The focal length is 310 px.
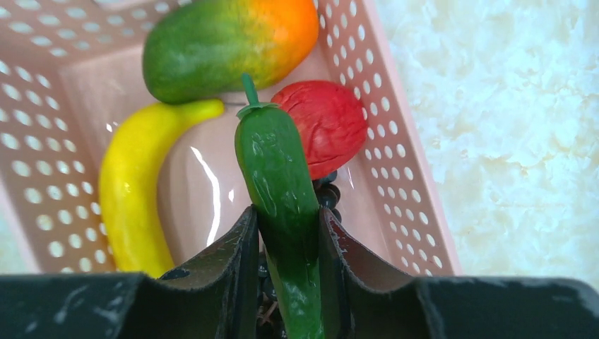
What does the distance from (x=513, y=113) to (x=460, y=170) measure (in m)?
0.07

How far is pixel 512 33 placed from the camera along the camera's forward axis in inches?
10.88

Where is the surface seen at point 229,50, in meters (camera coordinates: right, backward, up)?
(-0.042, -0.184, 0.073)

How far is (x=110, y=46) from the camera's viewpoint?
0.702 ft

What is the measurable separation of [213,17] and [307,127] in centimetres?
8.5

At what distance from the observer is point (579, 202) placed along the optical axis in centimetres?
29.2

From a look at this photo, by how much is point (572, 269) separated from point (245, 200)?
1.048ft

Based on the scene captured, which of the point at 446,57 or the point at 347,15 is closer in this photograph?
the point at 347,15

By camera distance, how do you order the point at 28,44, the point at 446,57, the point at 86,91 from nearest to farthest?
the point at 28,44 < the point at 86,91 < the point at 446,57

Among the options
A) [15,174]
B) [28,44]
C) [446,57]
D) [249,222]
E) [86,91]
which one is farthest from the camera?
[446,57]

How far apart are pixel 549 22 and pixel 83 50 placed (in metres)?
0.39

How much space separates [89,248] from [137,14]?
5.84 inches

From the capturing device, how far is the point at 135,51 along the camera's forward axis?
0.23m

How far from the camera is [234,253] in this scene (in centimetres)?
8.8

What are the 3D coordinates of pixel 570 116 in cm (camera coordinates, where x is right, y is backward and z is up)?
(25.8, -28.8, 5.3)

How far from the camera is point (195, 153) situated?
0.766ft

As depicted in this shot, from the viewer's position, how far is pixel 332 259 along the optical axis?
0.286 feet

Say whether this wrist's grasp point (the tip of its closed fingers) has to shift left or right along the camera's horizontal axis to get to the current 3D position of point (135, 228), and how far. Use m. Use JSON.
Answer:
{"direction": "left", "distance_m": 0.100}

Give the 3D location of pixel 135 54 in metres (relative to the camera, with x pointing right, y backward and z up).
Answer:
(-0.122, -0.226, 0.087)

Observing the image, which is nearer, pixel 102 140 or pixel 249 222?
pixel 249 222

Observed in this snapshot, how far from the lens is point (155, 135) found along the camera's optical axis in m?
0.20

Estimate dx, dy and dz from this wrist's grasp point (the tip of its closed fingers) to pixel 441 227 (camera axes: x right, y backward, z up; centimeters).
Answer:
(8.6, -2.7, -1.2)

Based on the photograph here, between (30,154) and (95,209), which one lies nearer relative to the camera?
(30,154)

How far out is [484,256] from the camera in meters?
0.28

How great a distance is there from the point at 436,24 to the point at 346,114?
0.15 meters

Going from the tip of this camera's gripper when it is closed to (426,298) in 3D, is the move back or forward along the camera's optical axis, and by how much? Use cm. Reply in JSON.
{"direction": "back", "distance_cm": 11.6}

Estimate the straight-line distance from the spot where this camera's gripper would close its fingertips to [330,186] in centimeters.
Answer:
7.6
